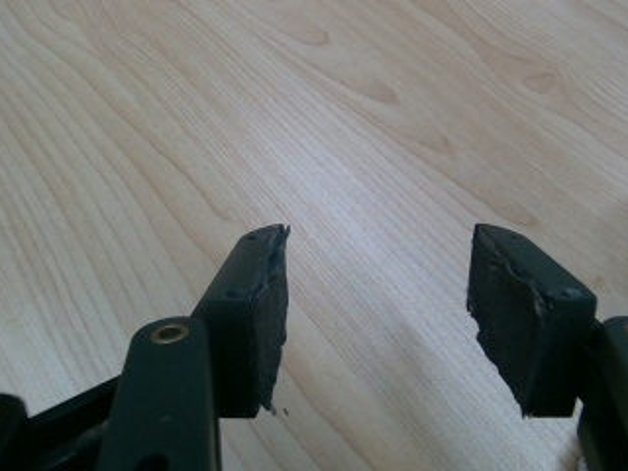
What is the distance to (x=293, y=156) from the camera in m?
0.192

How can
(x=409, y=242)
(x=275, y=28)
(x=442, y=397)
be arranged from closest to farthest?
(x=442, y=397) < (x=409, y=242) < (x=275, y=28)

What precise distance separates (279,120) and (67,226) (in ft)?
0.341

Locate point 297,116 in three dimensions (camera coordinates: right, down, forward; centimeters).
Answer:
(-0.7, -5.5, 20.0)

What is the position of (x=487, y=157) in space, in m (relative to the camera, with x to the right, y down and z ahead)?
(0.076, -0.034, 0.180)

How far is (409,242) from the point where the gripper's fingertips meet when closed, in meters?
0.064

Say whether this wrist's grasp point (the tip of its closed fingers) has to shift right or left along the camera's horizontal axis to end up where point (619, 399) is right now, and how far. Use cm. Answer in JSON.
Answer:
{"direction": "right", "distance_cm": 2.6}

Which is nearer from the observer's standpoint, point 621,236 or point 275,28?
point 621,236

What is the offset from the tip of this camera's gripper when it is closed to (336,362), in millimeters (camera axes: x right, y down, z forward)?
(-8, 40, 46)

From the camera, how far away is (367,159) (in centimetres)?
18.7

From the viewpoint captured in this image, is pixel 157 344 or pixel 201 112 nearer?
pixel 157 344

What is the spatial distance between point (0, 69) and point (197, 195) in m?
0.137

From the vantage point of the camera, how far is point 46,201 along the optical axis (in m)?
0.199

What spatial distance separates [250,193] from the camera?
0.617ft

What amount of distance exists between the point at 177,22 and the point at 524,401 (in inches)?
9.42

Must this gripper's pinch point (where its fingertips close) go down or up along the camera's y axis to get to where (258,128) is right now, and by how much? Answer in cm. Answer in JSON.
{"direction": "up", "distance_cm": 5.6}

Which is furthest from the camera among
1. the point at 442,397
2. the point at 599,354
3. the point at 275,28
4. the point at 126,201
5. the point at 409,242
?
the point at 275,28

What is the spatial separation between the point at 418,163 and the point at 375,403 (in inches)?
3.93

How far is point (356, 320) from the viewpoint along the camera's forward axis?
162 millimetres

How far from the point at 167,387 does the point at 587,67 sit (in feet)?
0.735

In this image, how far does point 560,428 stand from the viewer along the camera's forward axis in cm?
14.0

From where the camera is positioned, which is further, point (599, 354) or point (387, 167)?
point (387, 167)

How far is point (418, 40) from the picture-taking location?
20.9 cm

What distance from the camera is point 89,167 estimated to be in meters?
0.203

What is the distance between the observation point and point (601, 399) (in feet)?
0.208

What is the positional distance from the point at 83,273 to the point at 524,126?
0.658ft

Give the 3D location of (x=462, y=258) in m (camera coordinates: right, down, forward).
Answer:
(0.059, 0.009, 0.166)
